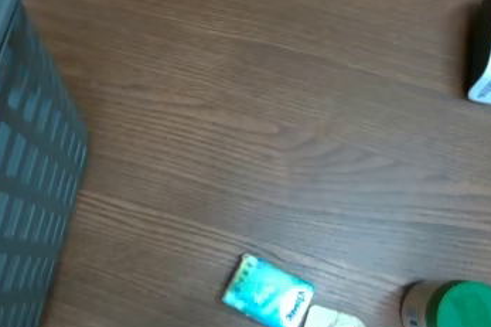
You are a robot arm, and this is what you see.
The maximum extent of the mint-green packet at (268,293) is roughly 7.4 cm.
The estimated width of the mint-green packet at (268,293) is 5.0 cm.
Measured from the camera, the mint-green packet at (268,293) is 42.4 cm away.
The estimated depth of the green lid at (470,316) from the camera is 37.7 cm.
